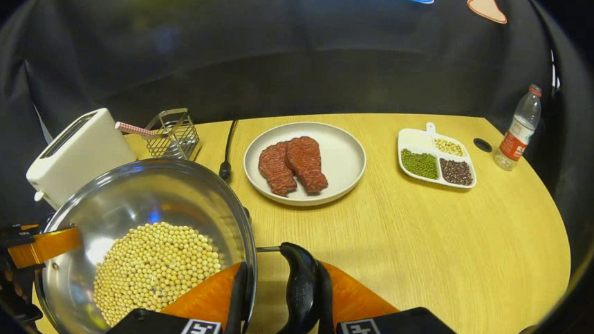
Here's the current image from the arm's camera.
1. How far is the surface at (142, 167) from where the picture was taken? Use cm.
20.1 cm
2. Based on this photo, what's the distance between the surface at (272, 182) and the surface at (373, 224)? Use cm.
16.4 cm
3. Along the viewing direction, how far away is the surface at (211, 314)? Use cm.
7.1 cm
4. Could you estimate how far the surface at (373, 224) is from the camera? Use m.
0.291 m
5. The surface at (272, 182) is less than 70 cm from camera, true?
Yes
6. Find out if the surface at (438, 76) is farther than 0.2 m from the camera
Yes
